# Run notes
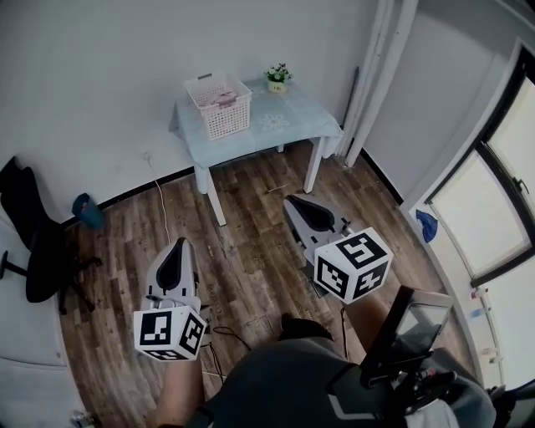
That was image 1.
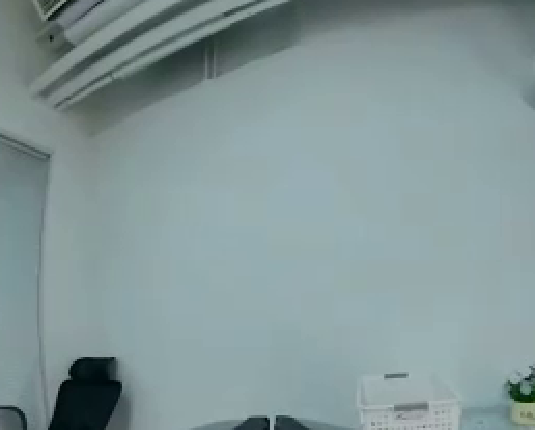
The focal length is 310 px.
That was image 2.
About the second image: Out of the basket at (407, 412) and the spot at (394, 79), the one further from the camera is the spot at (394, 79).
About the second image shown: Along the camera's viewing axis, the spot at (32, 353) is 1.50 m out.
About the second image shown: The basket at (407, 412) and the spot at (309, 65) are 1.65 m apart.
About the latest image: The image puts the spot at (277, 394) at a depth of 1.26 m.
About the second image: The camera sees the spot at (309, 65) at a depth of 1.65 m.
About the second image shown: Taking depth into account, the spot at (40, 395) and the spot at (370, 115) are 2.42 m apart.
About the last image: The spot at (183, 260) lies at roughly 1.64 m from the camera.
